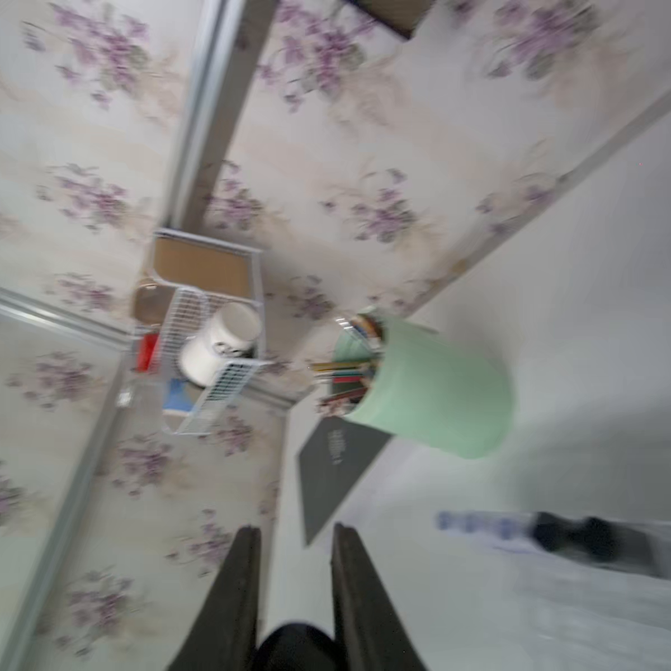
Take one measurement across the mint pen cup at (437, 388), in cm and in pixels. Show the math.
Actual span ≈ 9.3 cm
Edge pixels: (419, 441), (453, 347)
Span in pixels = sqrt((453 - 419)^2 + (441 - 347)^2) = 100 px
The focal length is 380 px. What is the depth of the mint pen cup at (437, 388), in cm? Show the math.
Distance = focal length * actual span / span in pixels = 380 * 9.3 / 100 = 35.3 cm
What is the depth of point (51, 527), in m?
0.651
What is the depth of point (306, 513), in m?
0.609
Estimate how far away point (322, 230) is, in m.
0.558
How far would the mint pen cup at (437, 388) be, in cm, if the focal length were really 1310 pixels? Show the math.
Distance = focal length * actual span / span in pixels = 1310 * 9.3 / 100 = 121.8 cm
